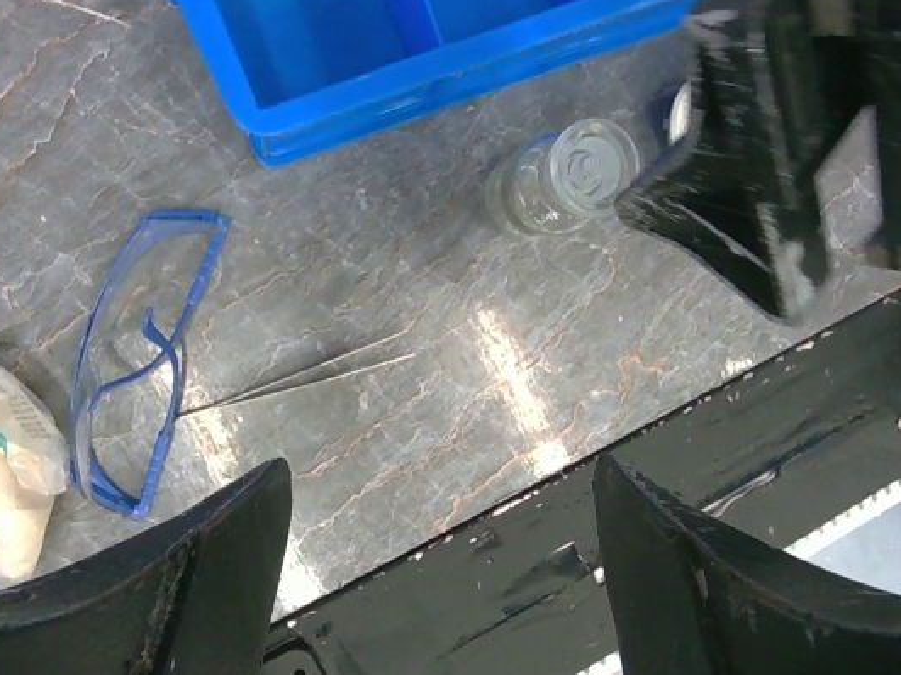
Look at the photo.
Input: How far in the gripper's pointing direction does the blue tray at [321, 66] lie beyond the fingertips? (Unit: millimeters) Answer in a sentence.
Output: Measured along the approach axis, the fingertips are short of the blue tray at [321, 66] by 242mm.
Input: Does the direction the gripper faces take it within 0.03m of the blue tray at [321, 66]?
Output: No
